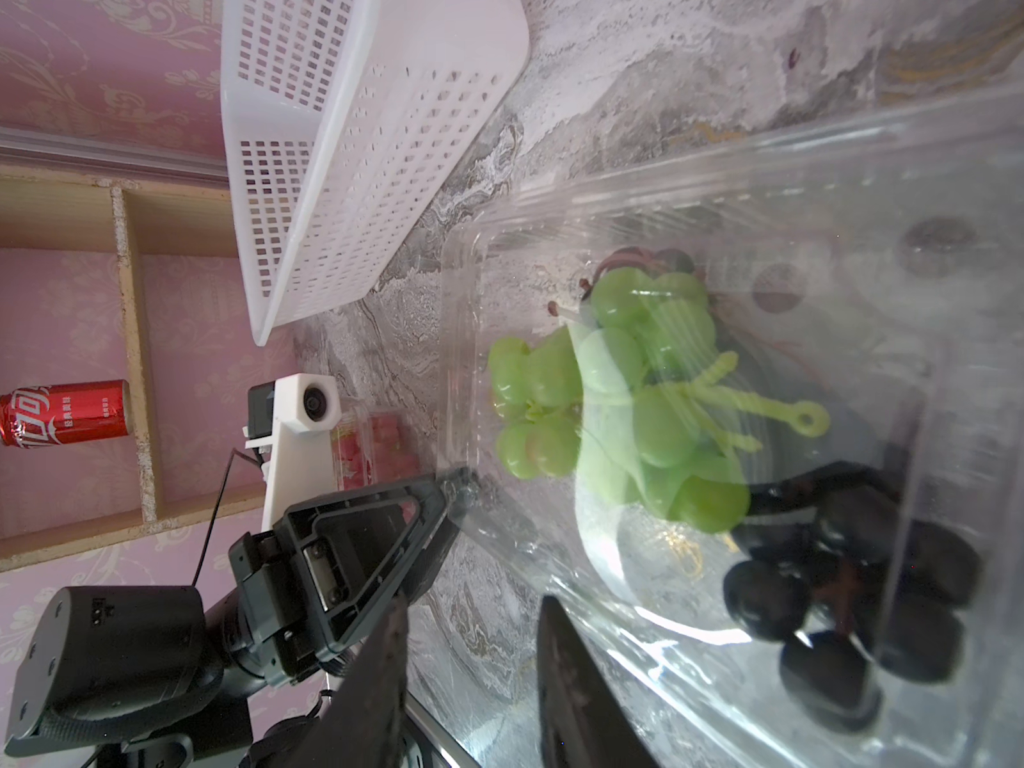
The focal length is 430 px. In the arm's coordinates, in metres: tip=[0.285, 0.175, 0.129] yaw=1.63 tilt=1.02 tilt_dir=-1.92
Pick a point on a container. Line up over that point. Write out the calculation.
Container: pixel (877, 238)
Spot straight below the gripper: (735, 502)
Gap right in the picture ≈ 0.032 m
Gap up in the picture ≈ 0.084 m
Picture right, in the arm's axes = (cos(yaw), sin(yaw)) = (cos(1.63), sin(1.63)) = (-0.059, 0.998)
Picture up, in the arm's axes = (-sin(yaw), cos(yaw)) = (-0.998, -0.059)
Move = gap right · picture right + gap up · picture up = 0.032 · (-0.059, 0.998) + 0.084 · (-0.998, -0.059) = (-0.086, 0.027) m
Target = tip + move = (0.285, 0.175) + (-0.086, 0.027) = (0.199, 0.202) m
Length of the move = √((-0.086)² + 0.027²) = 0.090 m
Lined up already (within 0.02 m)? 0.090 ≥ 0.02, so no
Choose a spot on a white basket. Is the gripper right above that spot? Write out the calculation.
White basket: pixel (365, 89)
Spot straight below the gripper: (735, 502)
Gap right in the picture ≈ -0.101 m
Gap up in the picture ≈ 0.147 m
Picture right, in the arm's axes = (cos(yaw), sin(yaw)) = (cos(1.63), sin(1.63)) = (-0.059, 0.998)
Picture up, in the arm's axes = (-sin(yaw), cos(yaw)) = (-0.998, -0.059)
Move = gap right · picture right + gap up · picture up = -0.101 · (-0.059, 0.998) + 0.147 · (-0.998, -0.059) = (-0.141, -0.109) m
Target = tip + move = (0.285, 0.175) + (-0.141, -0.109) = (0.144, 0.066) m
Length of the move = √((-0.141)² + (-0.109)²) = 0.178 m
Lined up (within 0.02 m)? 0.178 ≥ 0.02, so no
